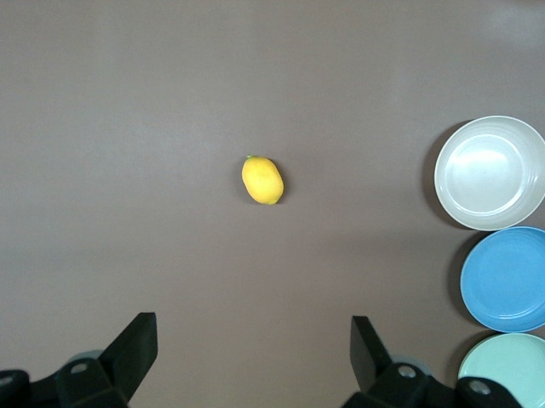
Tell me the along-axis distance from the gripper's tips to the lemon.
It's 38.4 cm.
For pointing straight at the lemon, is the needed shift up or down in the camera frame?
That's a move up.
